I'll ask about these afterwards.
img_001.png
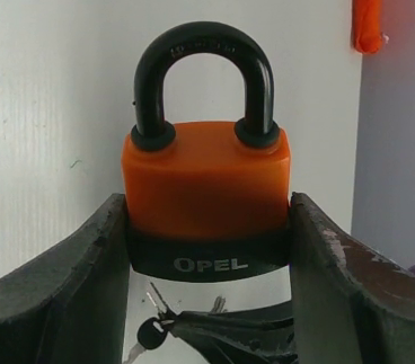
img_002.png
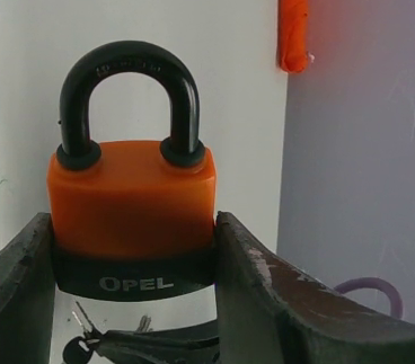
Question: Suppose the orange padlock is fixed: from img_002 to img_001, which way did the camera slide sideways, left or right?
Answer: left

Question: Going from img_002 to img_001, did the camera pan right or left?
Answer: left

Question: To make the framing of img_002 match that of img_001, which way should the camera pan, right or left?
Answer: left

